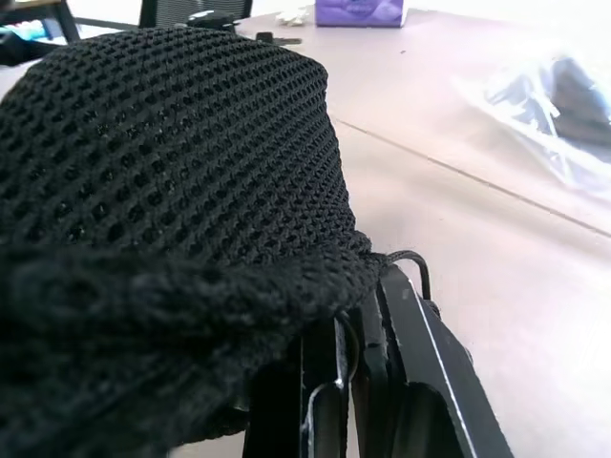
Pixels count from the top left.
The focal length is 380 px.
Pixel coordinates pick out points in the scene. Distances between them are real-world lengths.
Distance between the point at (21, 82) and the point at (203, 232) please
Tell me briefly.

Approximately 1.7 inches.

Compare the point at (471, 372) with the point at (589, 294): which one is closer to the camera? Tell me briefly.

That would be the point at (471, 372).

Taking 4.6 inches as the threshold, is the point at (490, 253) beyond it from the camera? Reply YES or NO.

YES

